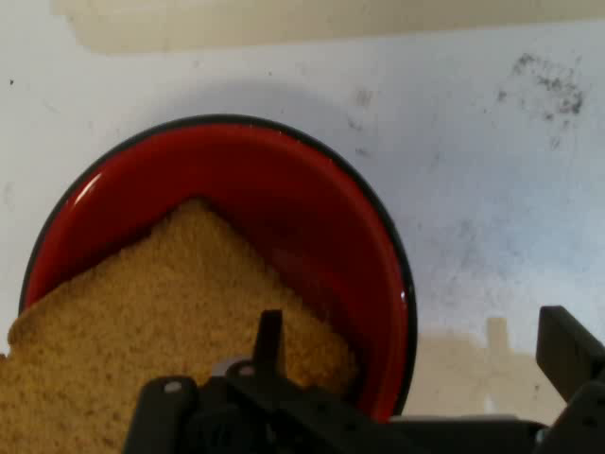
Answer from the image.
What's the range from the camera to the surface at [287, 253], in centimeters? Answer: Roughly 25.4 centimeters from the viewpoint.
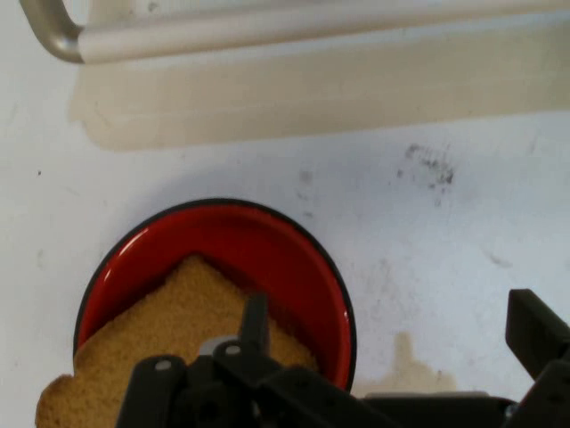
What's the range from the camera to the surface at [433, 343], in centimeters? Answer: Roughly 32.0 centimeters from the viewpoint.
